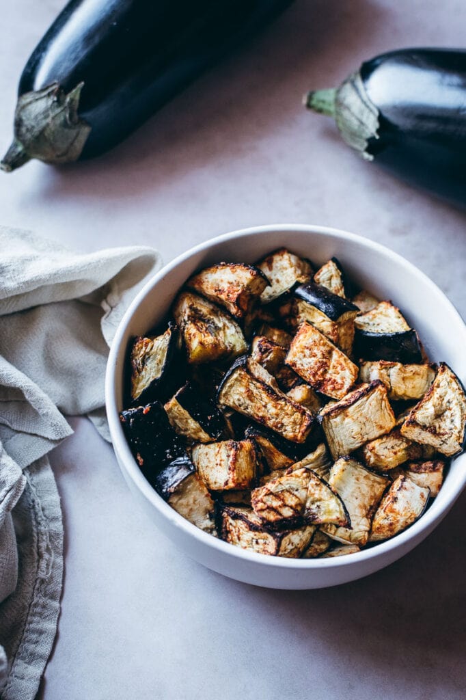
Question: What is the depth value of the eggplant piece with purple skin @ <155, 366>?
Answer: Estimated at 436 mm.

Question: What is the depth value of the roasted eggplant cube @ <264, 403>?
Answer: Estimated at 428 mm.

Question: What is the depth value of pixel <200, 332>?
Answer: Estimated at 441 mm.

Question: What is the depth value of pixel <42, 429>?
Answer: Estimated at 489 mm.

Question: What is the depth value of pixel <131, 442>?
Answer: Estimated at 423 mm.

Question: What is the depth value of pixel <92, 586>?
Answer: Estimated at 468 mm.

